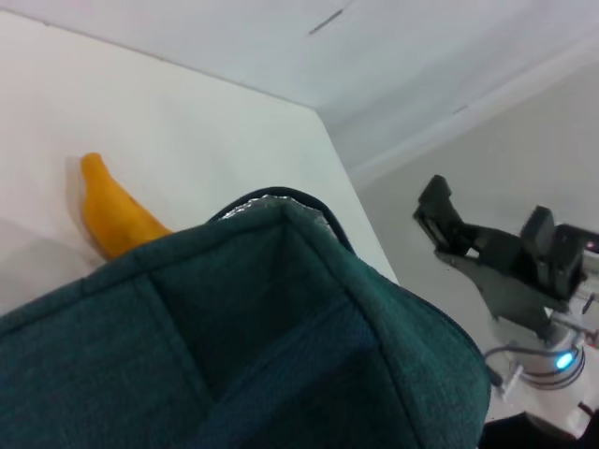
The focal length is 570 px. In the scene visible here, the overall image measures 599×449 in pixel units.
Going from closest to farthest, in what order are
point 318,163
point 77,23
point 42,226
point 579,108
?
point 42,226
point 77,23
point 318,163
point 579,108

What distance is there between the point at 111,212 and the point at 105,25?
18.7 cm

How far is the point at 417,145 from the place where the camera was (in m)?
1.528

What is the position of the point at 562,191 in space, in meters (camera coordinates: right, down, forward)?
(0.718, -0.096, 1.533)

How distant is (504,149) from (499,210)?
17.1 cm

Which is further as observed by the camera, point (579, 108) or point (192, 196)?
point (579, 108)

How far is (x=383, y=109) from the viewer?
1.048 m

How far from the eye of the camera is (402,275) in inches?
67.84

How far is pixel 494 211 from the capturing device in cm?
160.5

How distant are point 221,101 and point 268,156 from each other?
0.087 m

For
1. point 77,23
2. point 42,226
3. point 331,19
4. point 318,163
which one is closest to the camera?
point 42,226

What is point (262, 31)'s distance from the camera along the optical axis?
582 mm

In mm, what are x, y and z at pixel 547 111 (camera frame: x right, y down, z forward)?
(676, -309, 1536)

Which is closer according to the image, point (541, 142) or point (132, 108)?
point (132, 108)

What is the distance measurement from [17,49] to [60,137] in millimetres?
68

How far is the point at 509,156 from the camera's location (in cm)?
158.1

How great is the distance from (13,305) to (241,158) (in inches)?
13.30

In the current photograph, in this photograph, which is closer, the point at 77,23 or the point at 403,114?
the point at 77,23

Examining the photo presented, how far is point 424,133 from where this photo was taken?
1.415 meters

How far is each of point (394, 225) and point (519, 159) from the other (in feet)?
1.290

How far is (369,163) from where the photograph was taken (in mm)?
1470

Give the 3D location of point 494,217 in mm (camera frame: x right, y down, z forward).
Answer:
(563, -27, 1606)

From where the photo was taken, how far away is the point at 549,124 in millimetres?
1536
